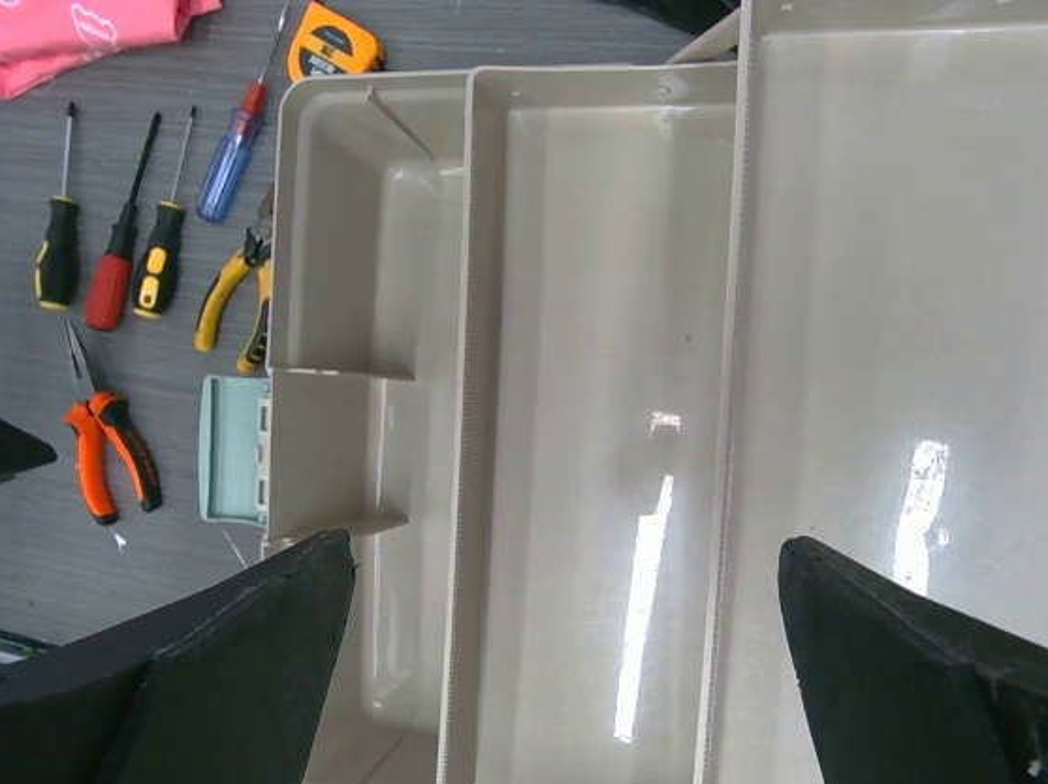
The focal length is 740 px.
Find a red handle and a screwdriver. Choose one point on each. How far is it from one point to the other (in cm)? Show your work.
Red handle: pixel (108, 290), depth ≈ 54.9 cm
Screwdriver: pixel (234, 151), depth ≈ 52.6 cm
Gap across the image ≈ 14.2 cm
Depth gap = 54.9 − 52.6 = 2.3 cm
Straight-line distance = √(gap across the image² + depth gap²) = √(14.2² + 2.3²) = 14.4 cm
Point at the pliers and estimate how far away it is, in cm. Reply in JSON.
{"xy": [251, 258], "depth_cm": 52.9}
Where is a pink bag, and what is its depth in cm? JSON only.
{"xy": [32, 38], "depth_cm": 53.0}
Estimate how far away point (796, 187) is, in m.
0.279
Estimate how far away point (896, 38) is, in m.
0.266
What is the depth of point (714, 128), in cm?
34.2
